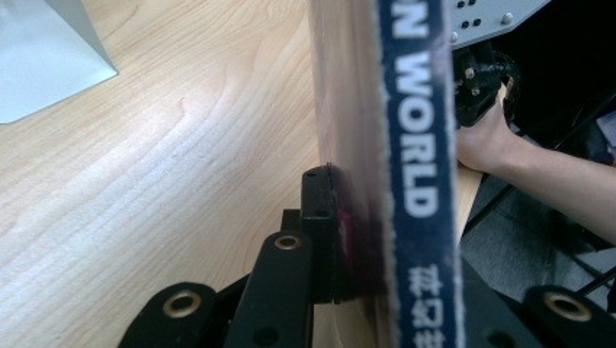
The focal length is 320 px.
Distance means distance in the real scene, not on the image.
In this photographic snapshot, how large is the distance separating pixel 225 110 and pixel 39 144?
128 millimetres

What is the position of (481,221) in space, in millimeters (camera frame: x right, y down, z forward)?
(607, 163, 1100)

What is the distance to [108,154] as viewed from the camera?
0.220 m

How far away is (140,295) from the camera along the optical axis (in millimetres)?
192

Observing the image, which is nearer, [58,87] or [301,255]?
[301,255]

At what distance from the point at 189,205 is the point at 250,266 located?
6.1 centimetres

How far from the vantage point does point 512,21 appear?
19.0 cm

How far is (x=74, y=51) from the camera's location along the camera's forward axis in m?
0.242

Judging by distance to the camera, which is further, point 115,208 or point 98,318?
point 115,208

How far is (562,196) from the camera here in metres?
0.288

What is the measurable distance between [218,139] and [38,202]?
0.121m

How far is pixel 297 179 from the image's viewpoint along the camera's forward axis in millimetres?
261

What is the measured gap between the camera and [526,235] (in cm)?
115.0

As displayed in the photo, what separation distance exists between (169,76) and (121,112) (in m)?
0.050

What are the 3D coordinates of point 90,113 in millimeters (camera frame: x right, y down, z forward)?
(-158, -44, 227)

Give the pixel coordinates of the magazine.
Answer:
[378,180]

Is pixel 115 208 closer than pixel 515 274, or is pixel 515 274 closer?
pixel 115 208

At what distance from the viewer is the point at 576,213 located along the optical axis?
29.5 cm
